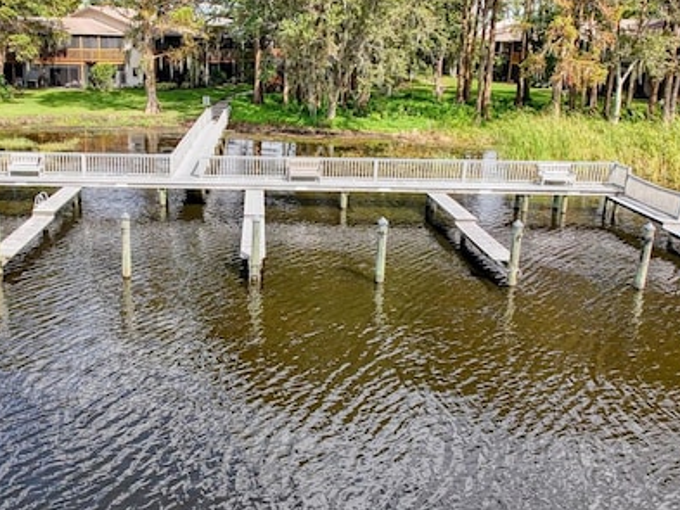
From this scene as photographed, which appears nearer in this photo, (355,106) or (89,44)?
(355,106)

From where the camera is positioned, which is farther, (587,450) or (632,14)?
(632,14)

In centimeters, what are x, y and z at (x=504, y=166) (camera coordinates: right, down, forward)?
(542, -300, 2253)

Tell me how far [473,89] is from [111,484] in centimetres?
5678

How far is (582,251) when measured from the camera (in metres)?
20.9

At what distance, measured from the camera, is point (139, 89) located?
58.0m

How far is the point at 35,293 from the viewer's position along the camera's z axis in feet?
49.4

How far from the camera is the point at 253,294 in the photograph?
15767 millimetres

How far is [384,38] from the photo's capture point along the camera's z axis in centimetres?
3656

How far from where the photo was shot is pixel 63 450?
9687 mm

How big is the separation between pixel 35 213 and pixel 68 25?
47.6m

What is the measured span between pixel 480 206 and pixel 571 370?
1239 centimetres

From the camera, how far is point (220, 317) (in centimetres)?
1452

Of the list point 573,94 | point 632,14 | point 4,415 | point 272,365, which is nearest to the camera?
point 4,415

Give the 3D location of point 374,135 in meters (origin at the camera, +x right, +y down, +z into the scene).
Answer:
(2.06, -7.45, 40.58)

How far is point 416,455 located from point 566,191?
14761mm

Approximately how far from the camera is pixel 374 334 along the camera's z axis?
14277mm

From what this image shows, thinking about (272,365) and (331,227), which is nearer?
(272,365)

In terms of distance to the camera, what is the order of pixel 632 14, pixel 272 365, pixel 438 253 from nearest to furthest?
pixel 272 365, pixel 438 253, pixel 632 14

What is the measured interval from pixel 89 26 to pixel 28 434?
57601 millimetres

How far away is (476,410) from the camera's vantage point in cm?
1181

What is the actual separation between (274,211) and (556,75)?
2281 cm

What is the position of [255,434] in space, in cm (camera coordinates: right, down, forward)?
(-139, 287, 1055)
